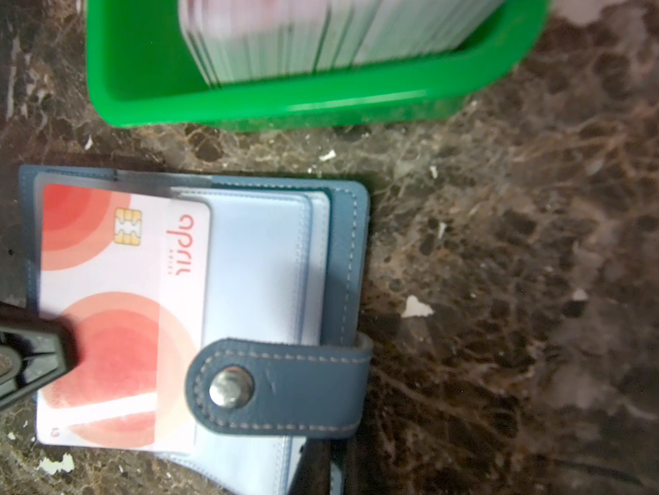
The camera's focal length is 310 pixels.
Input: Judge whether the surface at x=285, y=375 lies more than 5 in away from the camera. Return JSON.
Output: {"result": false}
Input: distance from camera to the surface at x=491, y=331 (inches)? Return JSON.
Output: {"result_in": 3.2}
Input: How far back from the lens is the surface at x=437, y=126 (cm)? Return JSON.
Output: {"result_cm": 8.5}
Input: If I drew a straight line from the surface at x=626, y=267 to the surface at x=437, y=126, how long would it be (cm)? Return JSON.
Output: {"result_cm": 5.5}
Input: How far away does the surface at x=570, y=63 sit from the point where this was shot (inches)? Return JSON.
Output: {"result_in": 2.9}
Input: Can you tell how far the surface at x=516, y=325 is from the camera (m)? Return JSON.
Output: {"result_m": 0.079}
